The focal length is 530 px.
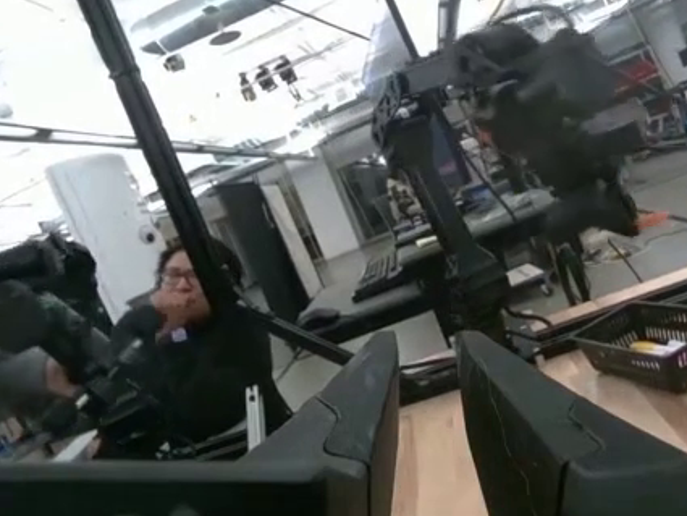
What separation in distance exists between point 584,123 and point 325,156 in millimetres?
4264

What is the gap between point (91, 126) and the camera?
3.953 m

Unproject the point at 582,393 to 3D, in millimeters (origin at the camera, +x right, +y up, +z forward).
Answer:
(284, -161, 603)

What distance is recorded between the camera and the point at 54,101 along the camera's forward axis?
3.847 m

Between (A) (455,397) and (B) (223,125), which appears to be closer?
(A) (455,397)

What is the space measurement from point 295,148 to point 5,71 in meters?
2.144

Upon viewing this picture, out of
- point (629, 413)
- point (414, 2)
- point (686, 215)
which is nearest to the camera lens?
point (629, 413)

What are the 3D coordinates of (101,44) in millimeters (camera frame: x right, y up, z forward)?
(-342, 302, 761)

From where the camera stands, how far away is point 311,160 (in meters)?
4.643

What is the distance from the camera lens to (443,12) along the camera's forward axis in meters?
4.125

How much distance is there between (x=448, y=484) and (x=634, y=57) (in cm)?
455.9

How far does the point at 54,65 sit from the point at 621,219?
165.23 inches

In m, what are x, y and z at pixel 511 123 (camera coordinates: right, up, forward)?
(0.164, 0.131, 0.502)

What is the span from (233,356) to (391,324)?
19.93 inches

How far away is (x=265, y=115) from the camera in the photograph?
4.647m

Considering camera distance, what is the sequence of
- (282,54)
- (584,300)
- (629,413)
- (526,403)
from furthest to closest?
(282,54) > (584,300) > (629,413) > (526,403)

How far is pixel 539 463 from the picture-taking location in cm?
6.5

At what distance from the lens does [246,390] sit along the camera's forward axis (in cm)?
81.9

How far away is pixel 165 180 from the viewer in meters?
0.782

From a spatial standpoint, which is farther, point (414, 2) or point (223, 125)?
point (223, 125)

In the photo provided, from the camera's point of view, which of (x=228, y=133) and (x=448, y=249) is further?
(x=228, y=133)

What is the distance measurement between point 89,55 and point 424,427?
4013mm

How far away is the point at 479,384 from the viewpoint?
0.088 metres
